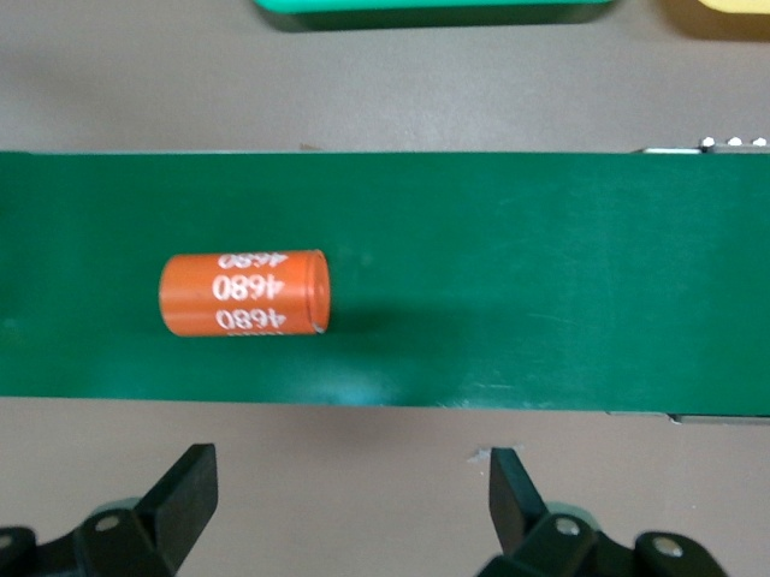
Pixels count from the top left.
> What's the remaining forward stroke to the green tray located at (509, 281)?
10.7 cm
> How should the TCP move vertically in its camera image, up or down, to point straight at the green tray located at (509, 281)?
up
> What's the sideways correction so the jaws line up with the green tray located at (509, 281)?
8.1 cm to the right
